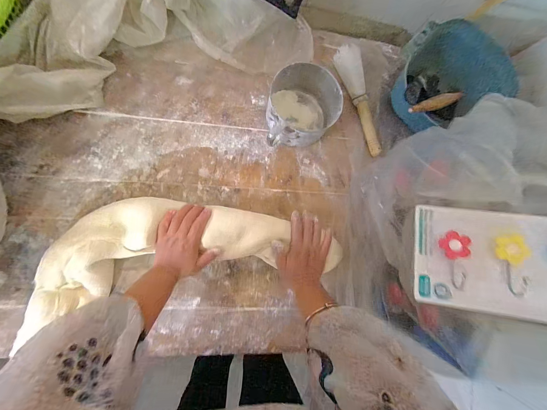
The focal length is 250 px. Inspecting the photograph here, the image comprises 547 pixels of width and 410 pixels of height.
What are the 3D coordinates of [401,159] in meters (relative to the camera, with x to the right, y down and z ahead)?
(0.222, -0.080, 0.431)

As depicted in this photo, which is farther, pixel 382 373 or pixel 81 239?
pixel 81 239

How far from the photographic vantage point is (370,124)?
0.58 meters

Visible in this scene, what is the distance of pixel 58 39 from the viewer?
1.468 feet

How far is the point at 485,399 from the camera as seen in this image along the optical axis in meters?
0.75

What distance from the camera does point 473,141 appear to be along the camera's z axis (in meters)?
0.35

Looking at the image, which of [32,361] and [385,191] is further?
[385,191]

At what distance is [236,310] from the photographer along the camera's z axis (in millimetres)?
525

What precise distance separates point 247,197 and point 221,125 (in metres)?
0.17

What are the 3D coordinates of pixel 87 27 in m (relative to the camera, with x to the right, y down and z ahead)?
(-0.333, -0.317, 0.444)

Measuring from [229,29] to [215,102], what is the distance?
0.566 ft

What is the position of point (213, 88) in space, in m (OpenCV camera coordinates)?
(-0.134, -0.260, 0.553)

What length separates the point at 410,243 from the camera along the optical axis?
37.8 centimetres

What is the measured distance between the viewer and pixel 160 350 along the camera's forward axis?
49.6 cm

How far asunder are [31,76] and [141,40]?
20.4 cm

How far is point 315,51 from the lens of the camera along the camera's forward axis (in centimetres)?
57.6

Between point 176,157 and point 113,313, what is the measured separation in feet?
1.03

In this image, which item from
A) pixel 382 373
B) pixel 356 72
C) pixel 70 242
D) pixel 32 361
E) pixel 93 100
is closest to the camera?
pixel 32 361

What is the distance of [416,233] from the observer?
376 millimetres

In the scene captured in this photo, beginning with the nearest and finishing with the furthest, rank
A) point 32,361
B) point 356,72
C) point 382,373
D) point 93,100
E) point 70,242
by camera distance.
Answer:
point 32,361 → point 382,373 → point 70,242 → point 93,100 → point 356,72

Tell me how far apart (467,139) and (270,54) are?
0.44 metres

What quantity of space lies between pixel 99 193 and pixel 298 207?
0.41 m

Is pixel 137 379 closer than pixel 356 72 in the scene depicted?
Yes
